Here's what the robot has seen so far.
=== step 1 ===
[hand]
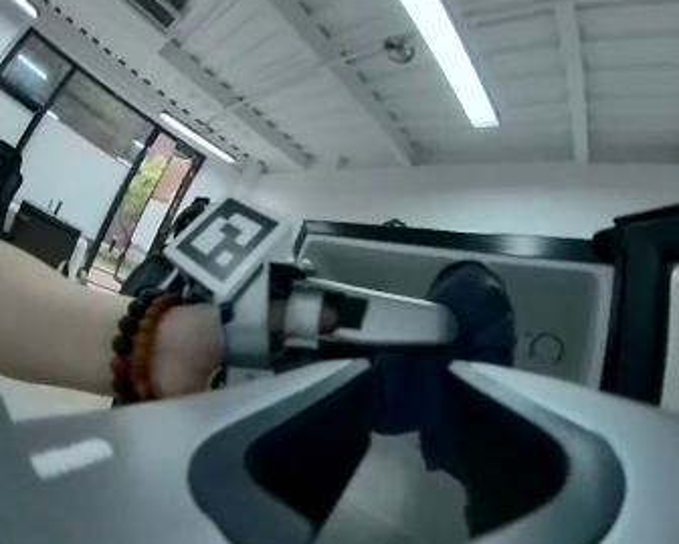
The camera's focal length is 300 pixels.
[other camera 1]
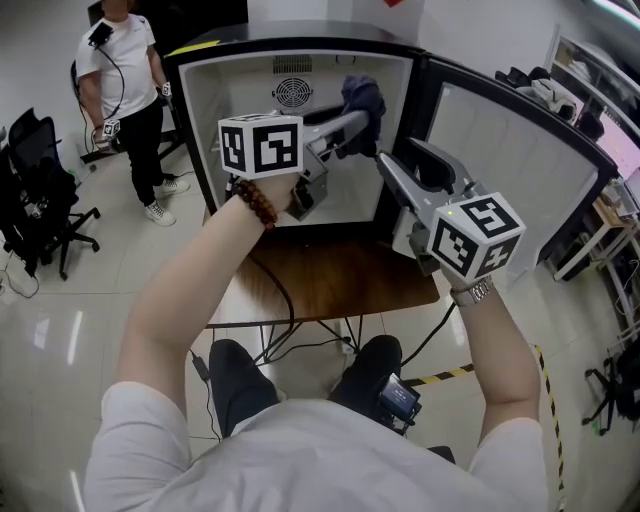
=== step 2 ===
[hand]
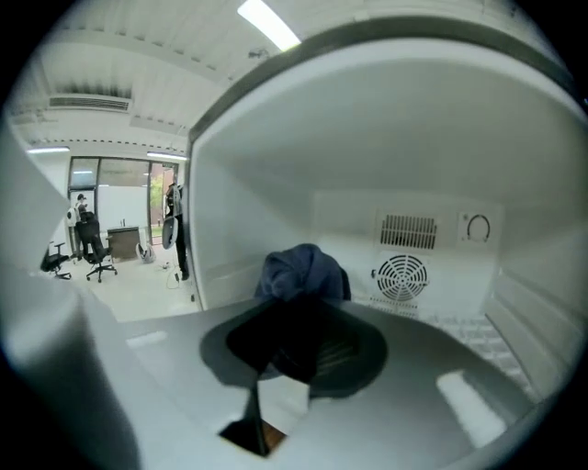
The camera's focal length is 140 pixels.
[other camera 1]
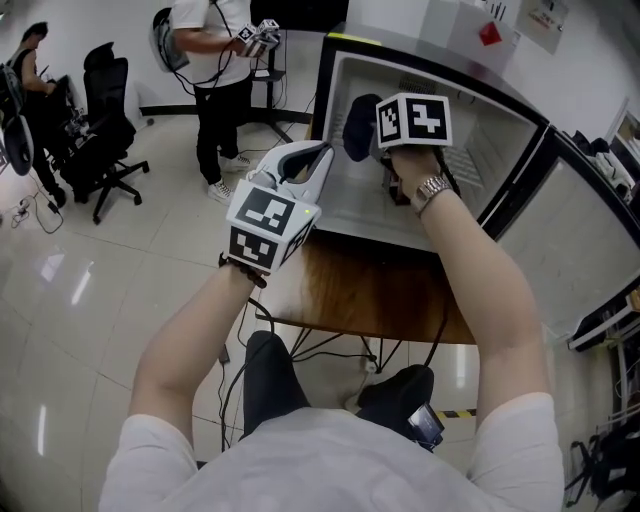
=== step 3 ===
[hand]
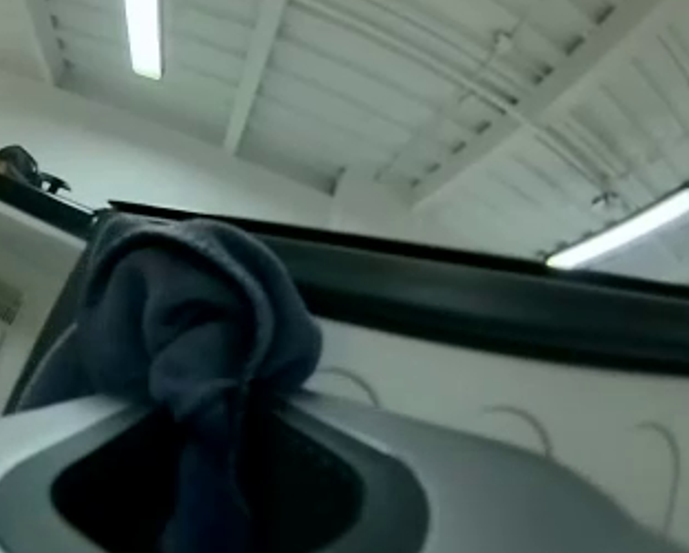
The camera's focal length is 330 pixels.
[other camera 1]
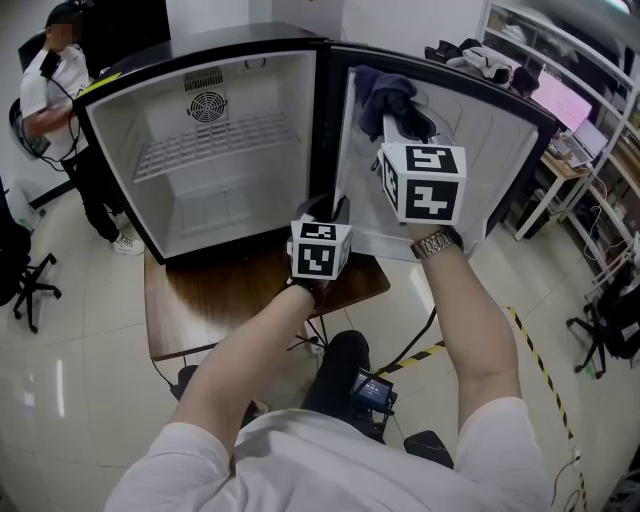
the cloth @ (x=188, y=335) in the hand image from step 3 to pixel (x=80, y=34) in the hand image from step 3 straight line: 294.7 cm.
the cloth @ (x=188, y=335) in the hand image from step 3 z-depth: 8.9 cm.
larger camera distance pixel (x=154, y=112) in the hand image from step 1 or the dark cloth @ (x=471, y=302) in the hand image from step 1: Pixel (x=154, y=112) in the hand image from step 1.
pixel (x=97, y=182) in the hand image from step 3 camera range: 191.3 cm.
